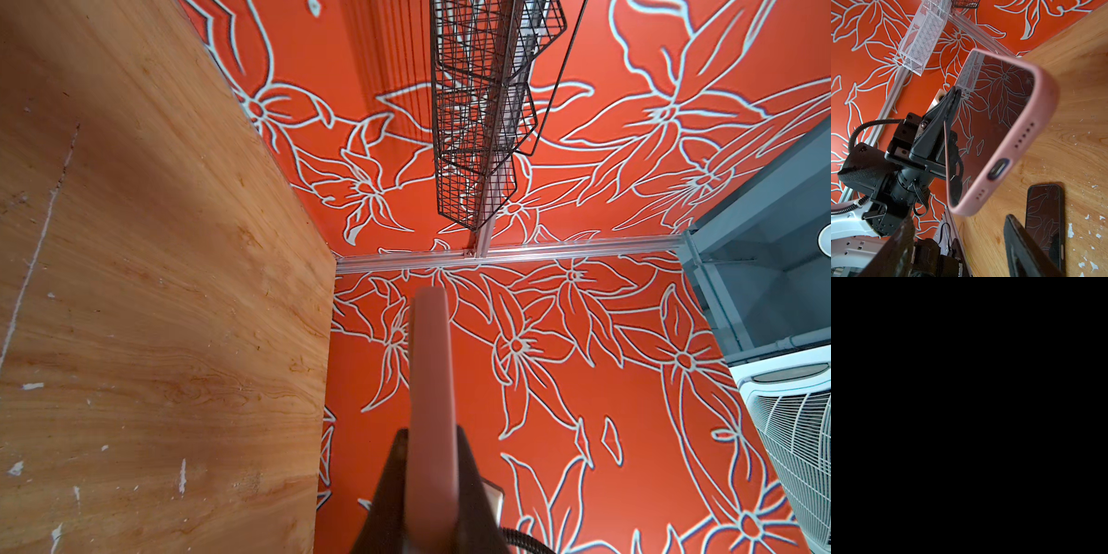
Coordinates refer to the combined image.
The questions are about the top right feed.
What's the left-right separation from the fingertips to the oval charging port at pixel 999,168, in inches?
Right 0.6 in.
